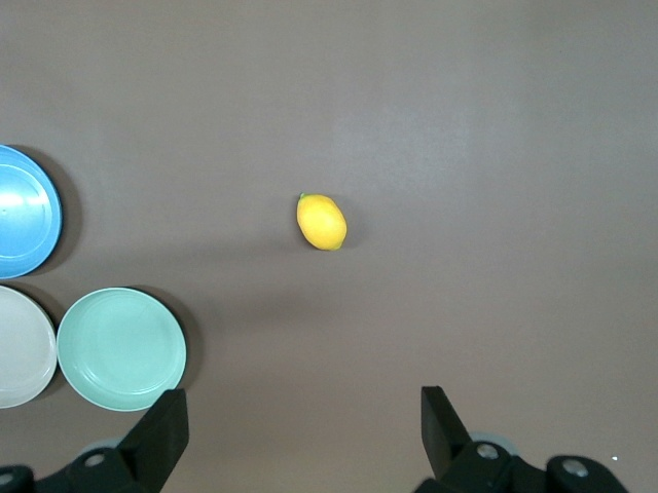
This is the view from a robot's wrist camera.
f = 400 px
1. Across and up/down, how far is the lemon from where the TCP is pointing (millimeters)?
right: 0, up: 53
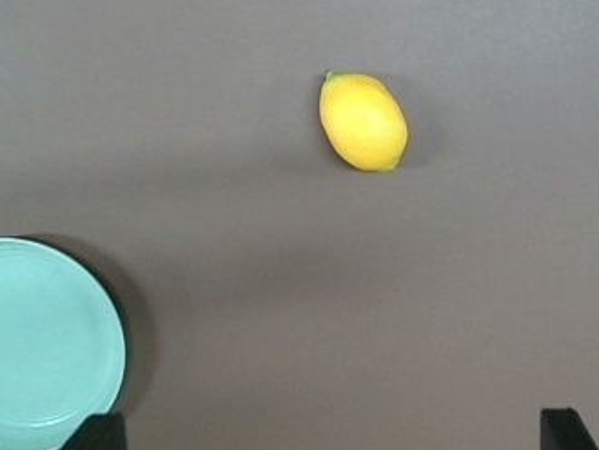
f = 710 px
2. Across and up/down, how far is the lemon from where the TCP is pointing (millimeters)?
right: 0, up: 49
